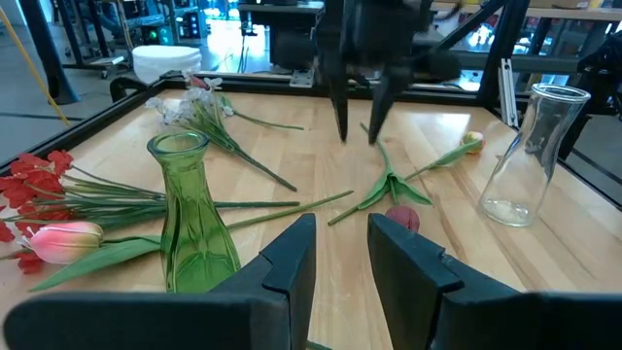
(1) Suppose the image is rotated so its right edge becomes the top edge. Would the green vase be above or below the pink bud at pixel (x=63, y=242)?
Solution: above
(2) Which direction, as seen by the camera, would carry the green vase toward the pink bud rather than away from it: right or left?
Solution: left
